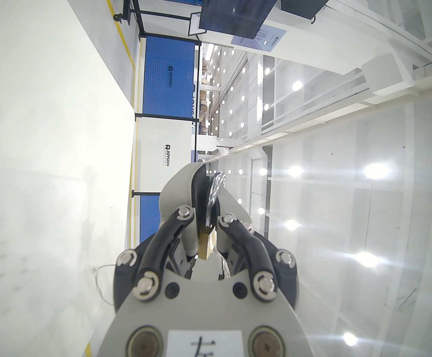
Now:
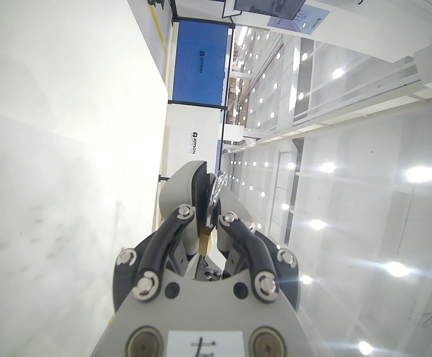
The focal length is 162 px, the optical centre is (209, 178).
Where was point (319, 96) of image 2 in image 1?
[282, 107]
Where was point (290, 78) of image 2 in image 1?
[256, 91]
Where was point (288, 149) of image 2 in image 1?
[259, 156]
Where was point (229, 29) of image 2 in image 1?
[196, 45]
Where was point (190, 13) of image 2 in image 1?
[157, 29]
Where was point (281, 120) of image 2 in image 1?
[250, 129]
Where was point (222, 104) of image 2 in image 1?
[193, 117]
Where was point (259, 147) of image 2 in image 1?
[232, 155]
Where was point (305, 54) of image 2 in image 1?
[267, 68]
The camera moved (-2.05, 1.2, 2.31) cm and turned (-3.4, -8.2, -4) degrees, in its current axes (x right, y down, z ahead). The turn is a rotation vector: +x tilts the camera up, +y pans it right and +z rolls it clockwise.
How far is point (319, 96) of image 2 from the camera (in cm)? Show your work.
Same point in image 1: (282, 107)
Lens distortion: small
With the camera's turn undone = (282, 107) rotated by (3.4, 8.2, 4) degrees = (321, 95)
Disparity in x = 321 - 319 = 2 px, too small to triangulate
Depth by eye ≈ 701.9 cm
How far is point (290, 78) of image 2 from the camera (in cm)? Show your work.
Same point in image 1: (256, 91)
Lens distortion: small
With the camera's turn undone = (256, 91) rotated by (3.4, 8.2, 4) degrees = (292, 77)
Disparity in x = 292 - 290 = 2 px, too small to triangulate
Depth by eye ≈ 855.7 cm
